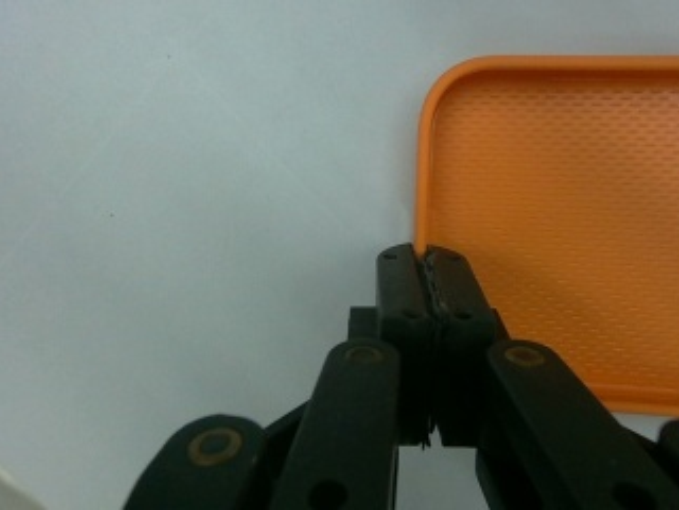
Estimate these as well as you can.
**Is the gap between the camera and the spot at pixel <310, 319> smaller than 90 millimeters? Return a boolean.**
false

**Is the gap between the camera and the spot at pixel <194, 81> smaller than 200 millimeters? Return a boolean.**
true

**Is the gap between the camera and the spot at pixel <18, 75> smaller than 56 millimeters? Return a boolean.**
false

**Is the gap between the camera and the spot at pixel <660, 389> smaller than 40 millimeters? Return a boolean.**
false

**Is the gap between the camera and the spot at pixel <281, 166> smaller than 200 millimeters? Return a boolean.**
true

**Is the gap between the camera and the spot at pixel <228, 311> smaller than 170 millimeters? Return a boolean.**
true

